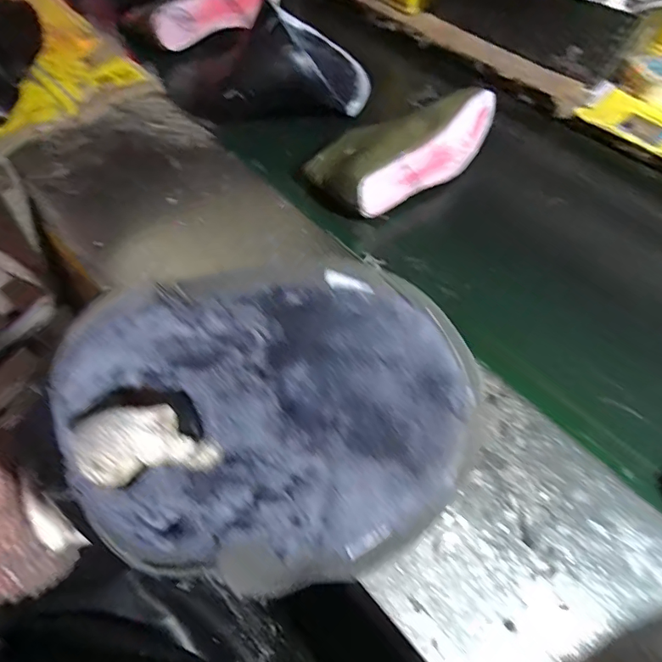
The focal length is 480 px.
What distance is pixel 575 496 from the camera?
0.387 metres

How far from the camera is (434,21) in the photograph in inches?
31.85

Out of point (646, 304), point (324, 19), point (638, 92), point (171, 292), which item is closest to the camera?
point (171, 292)

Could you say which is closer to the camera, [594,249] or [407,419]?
[407,419]

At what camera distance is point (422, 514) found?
0.304 m

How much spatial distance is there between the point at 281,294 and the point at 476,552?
0.242 m

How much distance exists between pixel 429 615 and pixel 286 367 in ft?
0.652

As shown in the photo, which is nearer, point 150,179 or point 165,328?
point 165,328

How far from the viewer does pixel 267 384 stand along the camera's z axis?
1.038 ft

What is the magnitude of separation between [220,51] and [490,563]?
834mm

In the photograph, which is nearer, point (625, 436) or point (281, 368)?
point (281, 368)

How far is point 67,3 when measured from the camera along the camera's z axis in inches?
33.01

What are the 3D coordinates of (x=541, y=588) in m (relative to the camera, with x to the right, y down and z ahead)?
(0.151, 0.185, 0.344)

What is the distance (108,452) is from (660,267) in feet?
2.038

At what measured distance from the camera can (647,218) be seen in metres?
0.614

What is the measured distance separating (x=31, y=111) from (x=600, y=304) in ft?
2.338

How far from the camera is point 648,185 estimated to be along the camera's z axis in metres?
0.643

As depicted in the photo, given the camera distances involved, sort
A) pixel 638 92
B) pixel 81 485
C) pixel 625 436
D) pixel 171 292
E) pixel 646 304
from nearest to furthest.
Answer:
1. pixel 81 485
2. pixel 171 292
3. pixel 625 436
4. pixel 646 304
5. pixel 638 92

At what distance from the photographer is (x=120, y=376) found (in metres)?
0.289

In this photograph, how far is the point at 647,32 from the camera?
74.4cm

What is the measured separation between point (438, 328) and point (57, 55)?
2.276ft

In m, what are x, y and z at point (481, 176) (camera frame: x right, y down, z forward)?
(0.200, -0.204, 0.636)

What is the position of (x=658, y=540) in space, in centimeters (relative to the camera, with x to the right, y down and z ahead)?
(25.5, 16.3, 37.3)
